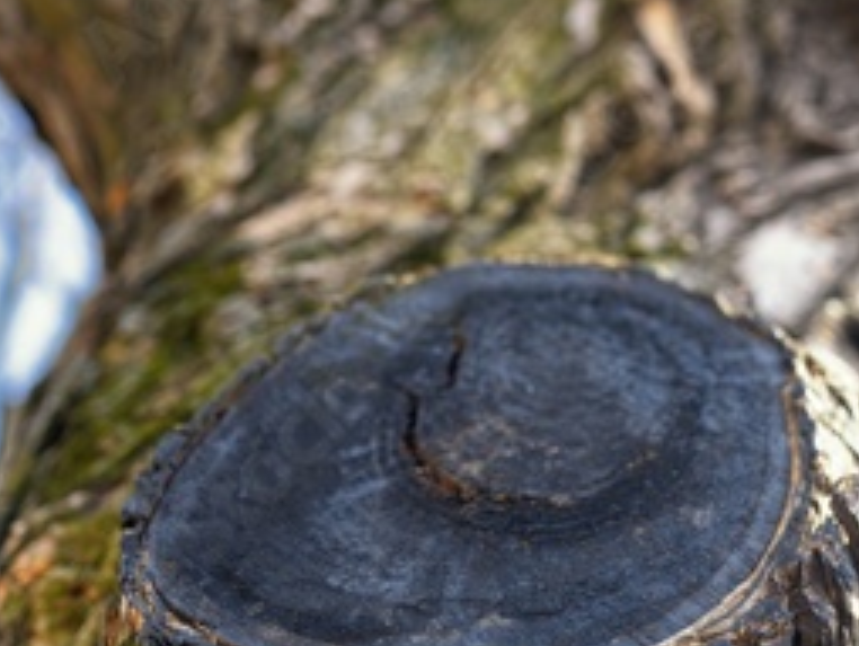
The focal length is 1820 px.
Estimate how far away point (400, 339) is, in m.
0.59
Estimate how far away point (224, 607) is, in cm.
49.6
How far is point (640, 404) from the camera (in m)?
0.56
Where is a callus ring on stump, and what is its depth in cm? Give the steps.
Position in the image: (478, 495)
Opposite edges: (126, 569), (803, 421)
Apparent size = sqrt((803 - 126)^2 + (569 - 421)^2) = 693 px
Real size: about 20.1 cm
Distance = focal length * real size / apparent size = 1820 * 20.1 / 693 = 52.8 cm
